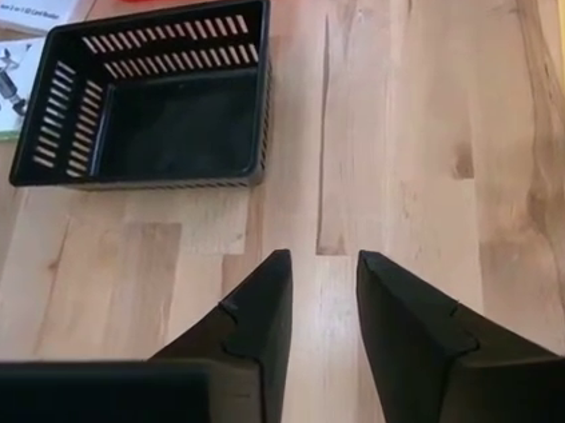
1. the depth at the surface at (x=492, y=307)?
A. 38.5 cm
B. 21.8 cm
B
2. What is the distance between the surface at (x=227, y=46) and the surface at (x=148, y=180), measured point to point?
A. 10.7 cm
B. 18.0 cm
A
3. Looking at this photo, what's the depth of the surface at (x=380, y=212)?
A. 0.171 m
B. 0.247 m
B
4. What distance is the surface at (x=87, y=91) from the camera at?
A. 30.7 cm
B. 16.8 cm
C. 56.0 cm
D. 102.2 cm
A
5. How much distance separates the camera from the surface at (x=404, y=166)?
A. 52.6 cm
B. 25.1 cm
B
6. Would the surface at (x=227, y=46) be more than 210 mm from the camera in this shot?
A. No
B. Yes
B
